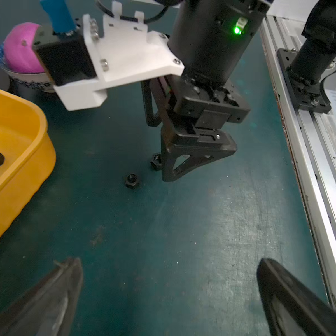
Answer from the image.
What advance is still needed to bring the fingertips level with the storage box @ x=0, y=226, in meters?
Only counting the approach direction, the storage box @ x=0, y=226 is forward of the fingertip plane by 0.077 meters.
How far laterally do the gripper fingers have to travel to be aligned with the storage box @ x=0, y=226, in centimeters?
Laterally, the storage box @ x=0, y=226 lies away from the gripper tips by 16.7 centimeters to the left.
